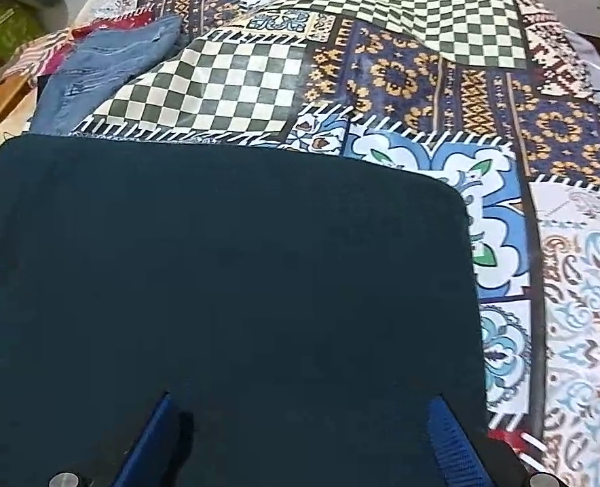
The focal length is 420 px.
How far from the camera would you say the pants at (192, 286) is? Use centimetres.
15.5 cm
How far from the camera would you say point (326, 335) is? Use centimetres.
14.3 cm
How far from the camera would you say point (121, 346) is? Use centimetres.
13.7 cm
How far from the camera would you say point (474, 81) is? Use centimetres.
34.3 cm
How far from the camera would you say point (295, 294) is? Use centimetres.
15.4 cm
How far from the camera would you say point (252, 235) is? Use centimetres.
17.2 cm
Give me the depth of point (426, 140). Use centimetres.
29.9 cm
Looking at this photo, what's the depth of point (441, 222)? Use centimetres.
18.2 cm
